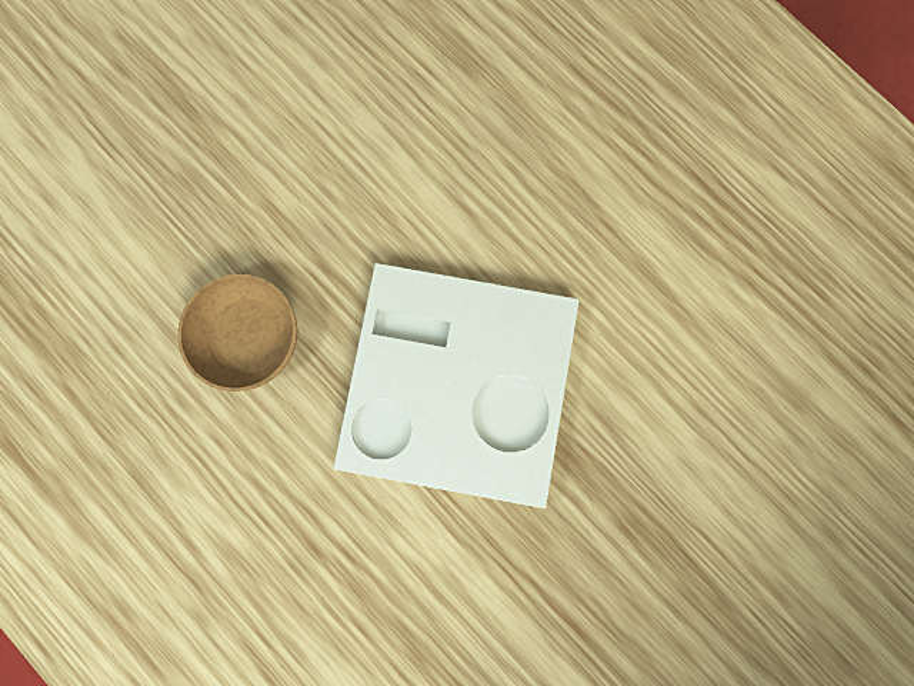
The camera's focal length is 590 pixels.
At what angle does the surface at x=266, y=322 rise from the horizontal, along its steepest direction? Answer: 0 degrees
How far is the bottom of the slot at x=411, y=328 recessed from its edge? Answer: 1.0 cm
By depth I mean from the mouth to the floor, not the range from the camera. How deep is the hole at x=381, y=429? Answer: 0.6 cm
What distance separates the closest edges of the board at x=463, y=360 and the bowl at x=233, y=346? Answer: 4.2 cm
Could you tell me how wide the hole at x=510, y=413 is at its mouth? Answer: 5.3 cm
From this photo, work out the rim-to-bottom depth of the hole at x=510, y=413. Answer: 0.7 cm
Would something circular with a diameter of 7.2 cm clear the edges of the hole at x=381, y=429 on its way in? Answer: nope
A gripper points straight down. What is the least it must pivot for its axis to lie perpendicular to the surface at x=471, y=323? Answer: 0 degrees
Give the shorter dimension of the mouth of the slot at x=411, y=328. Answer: 1.8 cm
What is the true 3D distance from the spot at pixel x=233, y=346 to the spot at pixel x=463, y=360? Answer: 16.7 cm
